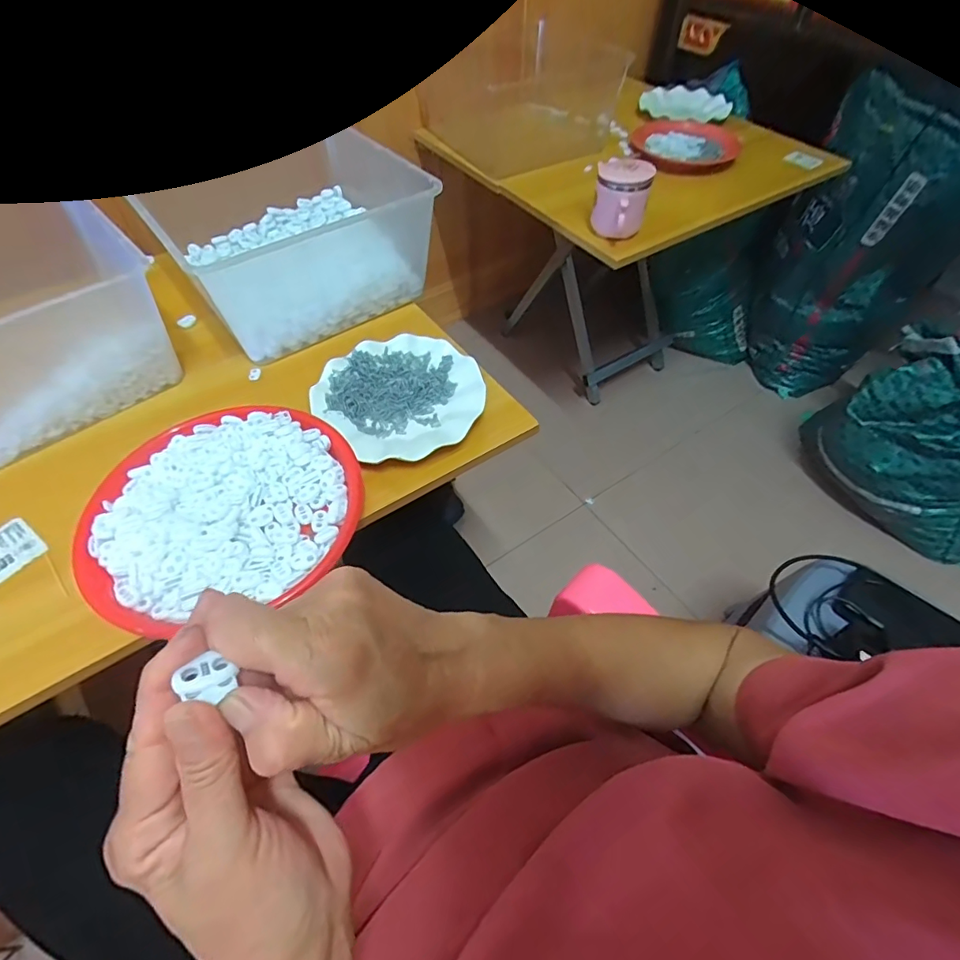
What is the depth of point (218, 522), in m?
0.446
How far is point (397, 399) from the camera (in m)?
0.543
